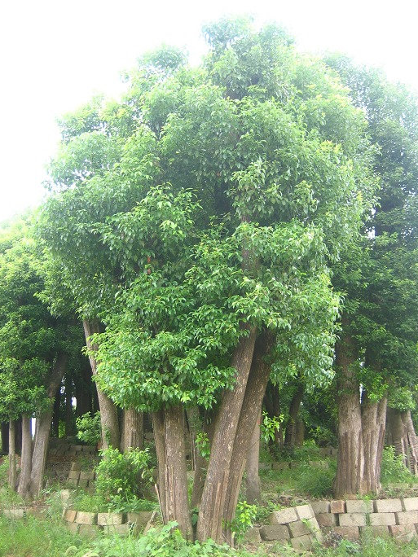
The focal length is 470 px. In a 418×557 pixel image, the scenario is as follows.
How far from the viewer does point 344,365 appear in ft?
39.6

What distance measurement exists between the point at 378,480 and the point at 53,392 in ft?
32.7

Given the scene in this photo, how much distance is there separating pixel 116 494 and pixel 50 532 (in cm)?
152

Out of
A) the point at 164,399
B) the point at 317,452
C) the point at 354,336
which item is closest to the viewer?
the point at 164,399

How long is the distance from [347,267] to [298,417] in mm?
10404

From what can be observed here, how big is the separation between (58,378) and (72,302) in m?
3.62

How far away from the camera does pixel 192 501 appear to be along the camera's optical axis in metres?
8.27

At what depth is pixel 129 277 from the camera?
326 inches

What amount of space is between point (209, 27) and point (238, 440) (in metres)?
7.49

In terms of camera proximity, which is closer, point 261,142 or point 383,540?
point 261,142

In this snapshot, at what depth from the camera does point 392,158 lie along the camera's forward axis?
1291 centimetres

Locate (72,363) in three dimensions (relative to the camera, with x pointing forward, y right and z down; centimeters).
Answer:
(1629, -474, 297)

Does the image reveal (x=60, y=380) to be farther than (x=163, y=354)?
Yes

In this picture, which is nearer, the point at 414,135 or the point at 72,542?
the point at 72,542

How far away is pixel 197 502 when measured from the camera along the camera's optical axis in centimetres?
822

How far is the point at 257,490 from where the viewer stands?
1076cm

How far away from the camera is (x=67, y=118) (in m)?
10.2

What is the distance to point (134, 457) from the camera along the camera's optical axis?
906 centimetres

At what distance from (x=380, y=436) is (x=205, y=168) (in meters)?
8.78

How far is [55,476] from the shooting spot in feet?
52.1

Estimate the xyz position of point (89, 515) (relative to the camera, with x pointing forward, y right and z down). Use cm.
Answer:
(1037, -265, 526)

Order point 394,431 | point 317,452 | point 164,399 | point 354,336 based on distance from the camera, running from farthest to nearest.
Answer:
point 317,452 > point 394,431 > point 354,336 > point 164,399

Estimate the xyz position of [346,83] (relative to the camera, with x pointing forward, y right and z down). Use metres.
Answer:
(13.15, 3.88, -5.50)
